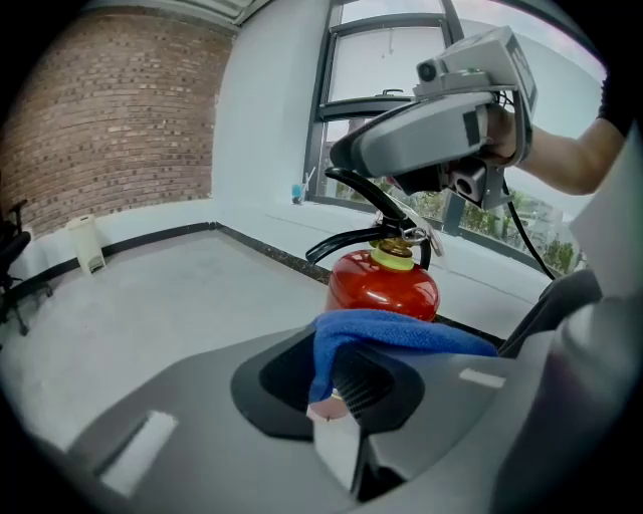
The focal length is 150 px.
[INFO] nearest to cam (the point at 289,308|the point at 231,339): point at 231,339
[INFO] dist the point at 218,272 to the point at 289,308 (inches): 20
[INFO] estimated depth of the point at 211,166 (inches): 51
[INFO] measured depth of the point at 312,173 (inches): 40
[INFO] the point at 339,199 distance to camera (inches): 38
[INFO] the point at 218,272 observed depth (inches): 31
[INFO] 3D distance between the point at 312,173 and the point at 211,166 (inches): 48
